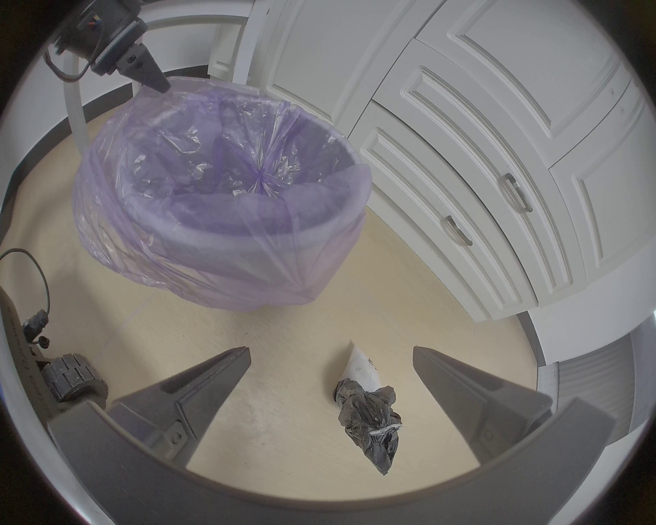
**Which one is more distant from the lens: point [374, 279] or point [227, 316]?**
Looks like point [374, 279].

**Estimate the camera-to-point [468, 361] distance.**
466 mm.

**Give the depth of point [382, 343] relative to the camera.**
Around 369 mm.

